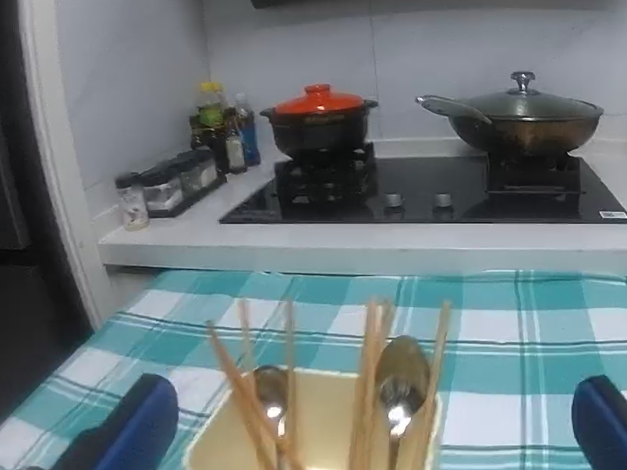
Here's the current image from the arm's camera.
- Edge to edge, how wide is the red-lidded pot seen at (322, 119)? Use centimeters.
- I'd estimate 20.1 centimeters.
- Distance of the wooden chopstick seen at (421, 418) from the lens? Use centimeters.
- Looks like 32.7 centimeters.
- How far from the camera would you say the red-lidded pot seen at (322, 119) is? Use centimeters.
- 91.8 centimeters or so.
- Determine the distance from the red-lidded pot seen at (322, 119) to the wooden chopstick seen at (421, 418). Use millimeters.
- roughly 705 millimeters
